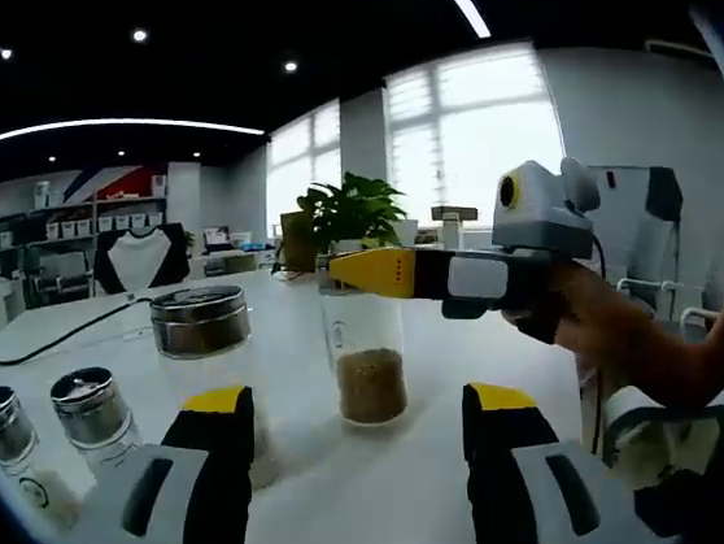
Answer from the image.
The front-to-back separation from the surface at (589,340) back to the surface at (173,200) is 3.77 metres.
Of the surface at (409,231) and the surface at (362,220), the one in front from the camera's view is the surface at (362,220).
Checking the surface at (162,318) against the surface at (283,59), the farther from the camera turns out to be the surface at (283,59).
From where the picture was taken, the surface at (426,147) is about 2.36 metres away.
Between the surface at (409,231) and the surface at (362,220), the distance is 0.60 metres.
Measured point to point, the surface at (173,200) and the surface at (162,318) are 5.20 metres apart.
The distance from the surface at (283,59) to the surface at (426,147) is 1.91 metres.
